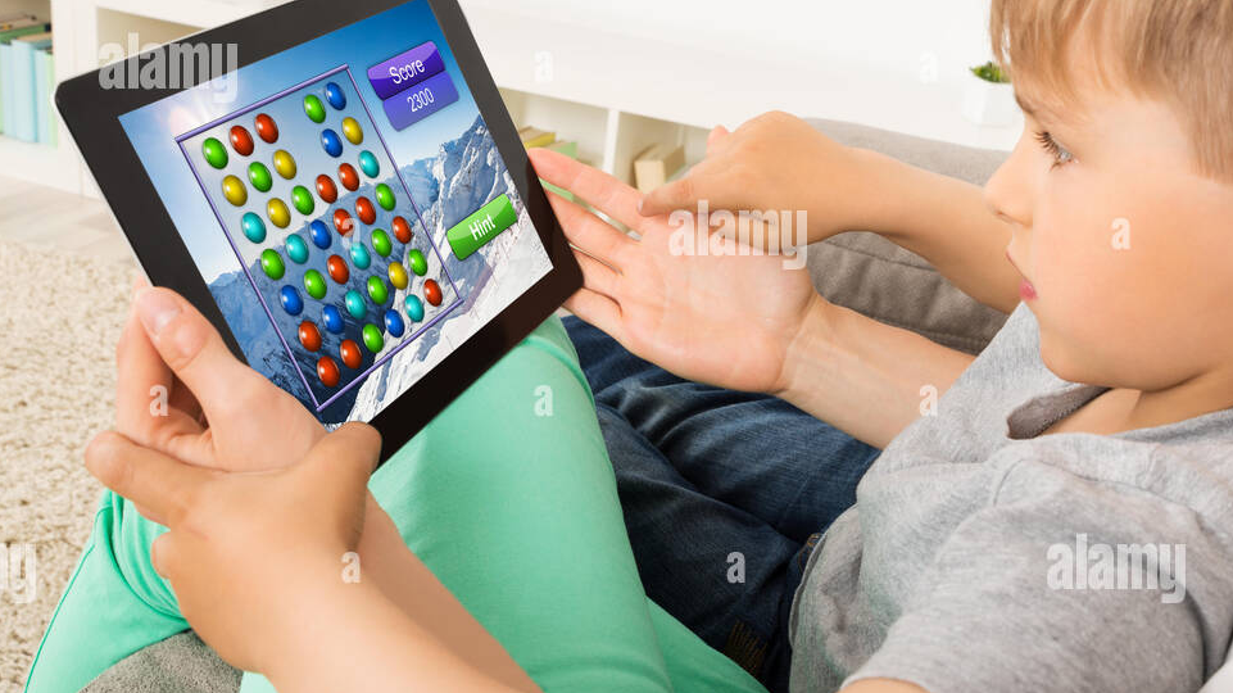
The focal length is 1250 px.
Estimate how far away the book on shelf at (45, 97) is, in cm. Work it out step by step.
Edge pixels: (42, 40), (47, 144)
Real size ≈ 21.3 cm
Size in pixels = √((47 - 42)² + (144 - 40)²) = 104 px
Distance from the camera = focal length · real size / size in pixels = 1250 · 21.3 / 104 = 256.0 cm
